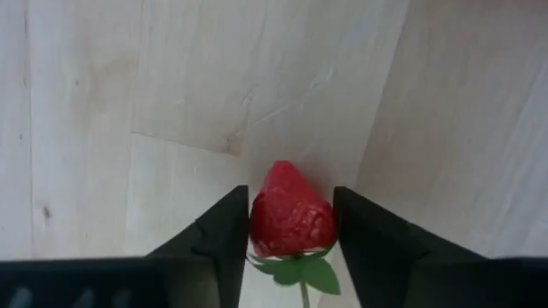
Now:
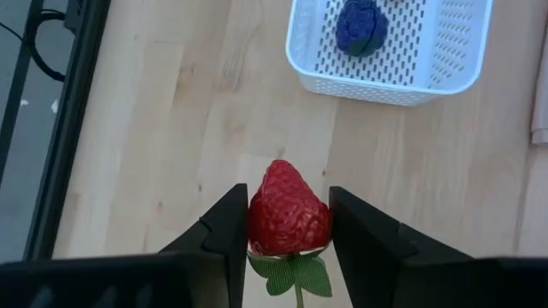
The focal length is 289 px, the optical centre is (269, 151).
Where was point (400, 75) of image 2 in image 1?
out of view
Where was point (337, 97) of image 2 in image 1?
out of view
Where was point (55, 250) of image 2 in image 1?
out of view
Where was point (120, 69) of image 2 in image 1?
out of view
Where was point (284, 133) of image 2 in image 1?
[241, 87]
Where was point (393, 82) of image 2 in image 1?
out of view
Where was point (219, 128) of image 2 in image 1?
[65, 66]
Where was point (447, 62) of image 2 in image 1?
out of view
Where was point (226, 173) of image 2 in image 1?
[100, 186]
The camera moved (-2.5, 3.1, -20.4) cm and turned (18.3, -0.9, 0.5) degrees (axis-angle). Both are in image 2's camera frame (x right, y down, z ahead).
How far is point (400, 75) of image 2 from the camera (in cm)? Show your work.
In image 1: out of view, so can't triangulate
Depth ≈ 30.1 cm
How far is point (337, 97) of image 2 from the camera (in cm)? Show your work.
In image 1: out of view, so can't triangulate
Depth ≈ 31.1 cm
